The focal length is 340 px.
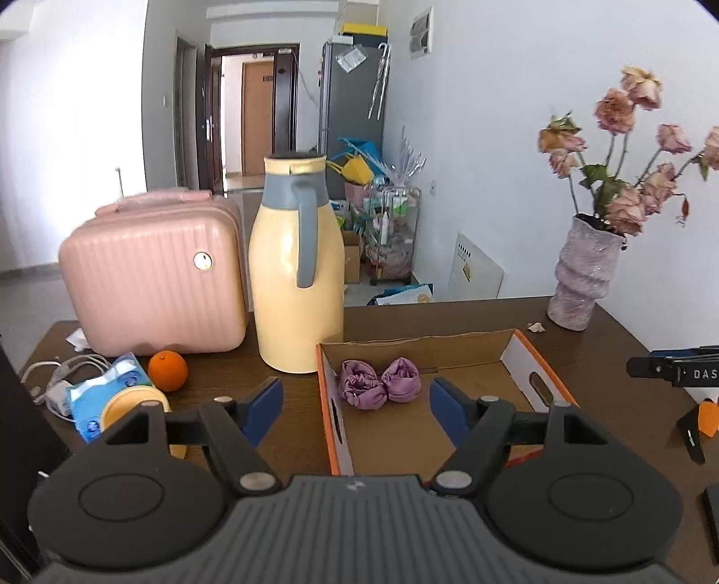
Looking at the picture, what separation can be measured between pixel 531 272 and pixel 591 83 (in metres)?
0.686

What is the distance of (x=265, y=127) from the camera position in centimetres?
411.6

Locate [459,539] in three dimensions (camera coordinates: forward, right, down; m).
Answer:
(0.042, 0.016, 0.038)

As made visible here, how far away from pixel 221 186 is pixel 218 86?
54.74 inches

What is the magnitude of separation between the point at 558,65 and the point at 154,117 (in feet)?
8.982

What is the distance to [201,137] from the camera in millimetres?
3255

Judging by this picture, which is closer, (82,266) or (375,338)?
(82,266)

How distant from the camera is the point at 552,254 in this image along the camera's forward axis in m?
0.954

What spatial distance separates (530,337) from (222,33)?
184.96 inches

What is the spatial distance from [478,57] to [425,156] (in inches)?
30.96

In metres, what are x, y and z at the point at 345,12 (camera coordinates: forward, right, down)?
(2.518, -0.135, -3.001)

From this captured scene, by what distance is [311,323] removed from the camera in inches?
17.89

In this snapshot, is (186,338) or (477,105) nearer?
(186,338)

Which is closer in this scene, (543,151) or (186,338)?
(543,151)

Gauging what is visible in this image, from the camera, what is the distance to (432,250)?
1.903 meters

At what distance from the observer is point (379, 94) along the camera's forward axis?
248.3cm

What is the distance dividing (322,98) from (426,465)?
289.1 centimetres

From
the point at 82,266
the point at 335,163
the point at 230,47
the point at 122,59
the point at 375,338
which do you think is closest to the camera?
the point at 82,266

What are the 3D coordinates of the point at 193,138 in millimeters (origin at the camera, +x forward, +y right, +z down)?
(3197, -1886, -1871)

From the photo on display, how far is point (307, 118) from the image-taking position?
152.26 inches

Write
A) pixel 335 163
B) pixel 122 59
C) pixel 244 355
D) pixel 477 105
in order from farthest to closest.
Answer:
pixel 335 163, pixel 122 59, pixel 477 105, pixel 244 355

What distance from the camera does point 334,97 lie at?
2.465 meters

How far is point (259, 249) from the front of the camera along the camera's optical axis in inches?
16.29
